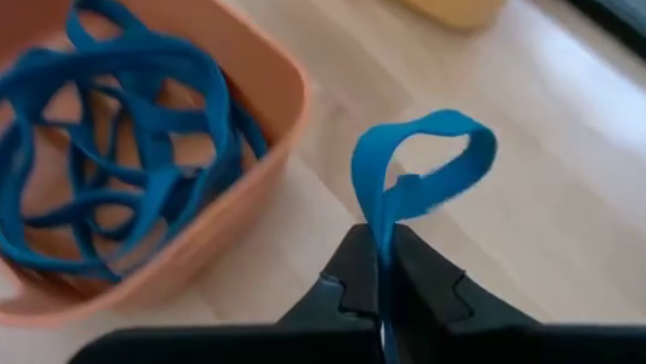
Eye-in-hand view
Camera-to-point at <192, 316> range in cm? 21
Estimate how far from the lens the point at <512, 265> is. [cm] 23
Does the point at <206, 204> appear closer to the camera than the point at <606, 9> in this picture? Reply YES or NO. YES.
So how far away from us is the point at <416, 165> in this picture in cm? 25
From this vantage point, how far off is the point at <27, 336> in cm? 20
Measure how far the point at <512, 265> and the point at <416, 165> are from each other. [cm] 8
